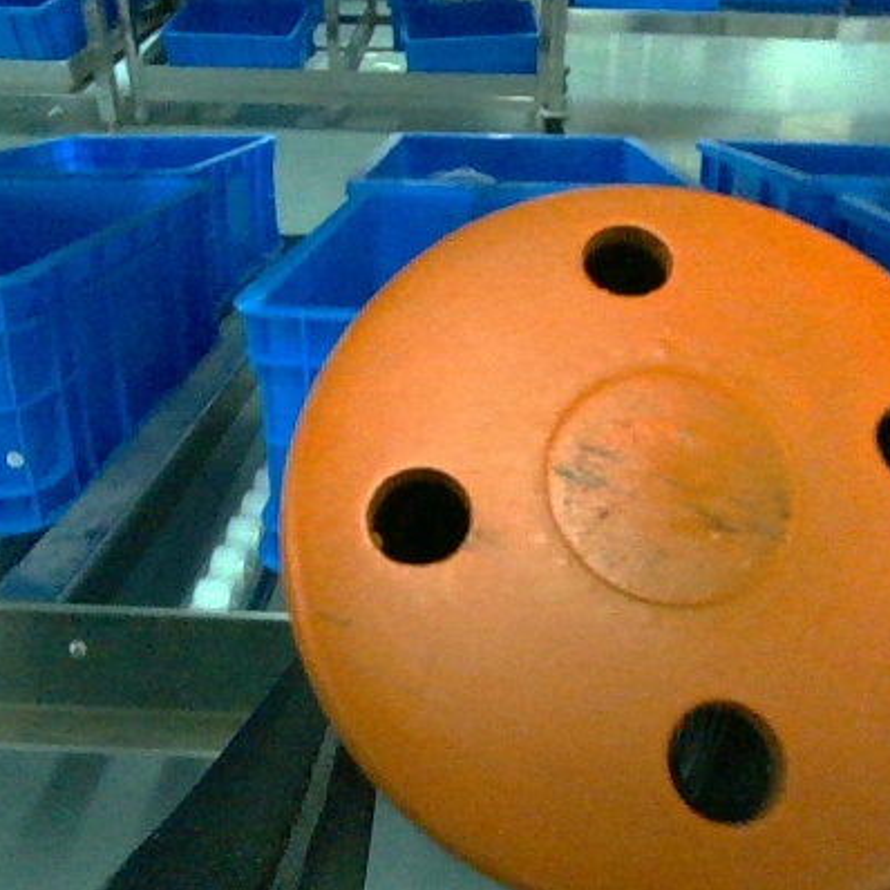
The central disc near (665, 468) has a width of 2.1 centimeters.
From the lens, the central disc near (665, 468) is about 7.8 centimeters away.
